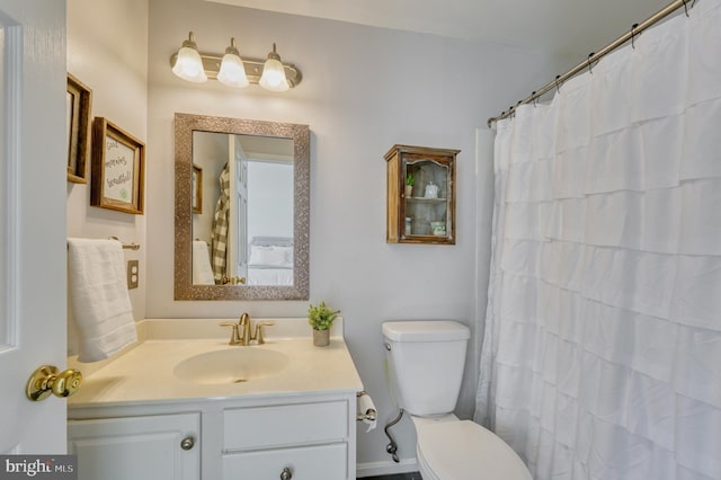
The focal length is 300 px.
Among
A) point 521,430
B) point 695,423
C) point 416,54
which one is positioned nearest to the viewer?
point 695,423

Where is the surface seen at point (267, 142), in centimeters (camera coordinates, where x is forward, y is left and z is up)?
(149, 47, 49)

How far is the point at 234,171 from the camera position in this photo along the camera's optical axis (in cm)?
146

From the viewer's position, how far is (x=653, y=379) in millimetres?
851

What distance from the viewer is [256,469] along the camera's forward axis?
968mm

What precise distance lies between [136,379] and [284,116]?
1267mm

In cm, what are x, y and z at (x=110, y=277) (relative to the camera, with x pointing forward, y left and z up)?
(103, 87, -13)

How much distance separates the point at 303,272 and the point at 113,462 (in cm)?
92

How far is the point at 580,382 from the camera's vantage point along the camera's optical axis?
40.9 inches

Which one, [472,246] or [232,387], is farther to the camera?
[472,246]

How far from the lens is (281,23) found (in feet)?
4.86

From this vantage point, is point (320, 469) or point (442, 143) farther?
point (442, 143)

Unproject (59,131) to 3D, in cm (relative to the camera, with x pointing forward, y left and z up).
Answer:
(65, 66, 24)

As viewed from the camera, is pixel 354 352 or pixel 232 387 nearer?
pixel 232 387

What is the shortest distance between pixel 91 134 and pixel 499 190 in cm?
177

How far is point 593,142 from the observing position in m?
1.02

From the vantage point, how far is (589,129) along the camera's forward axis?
3.46 ft

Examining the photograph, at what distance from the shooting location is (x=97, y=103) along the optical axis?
3.61 feet

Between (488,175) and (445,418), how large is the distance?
50.9 inches

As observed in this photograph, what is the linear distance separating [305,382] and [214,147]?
116cm

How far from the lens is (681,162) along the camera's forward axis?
30.7 inches

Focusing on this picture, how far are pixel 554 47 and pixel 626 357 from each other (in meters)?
1.71

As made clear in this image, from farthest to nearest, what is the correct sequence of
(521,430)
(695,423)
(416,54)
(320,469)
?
(416,54)
(521,430)
(320,469)
(695,423)
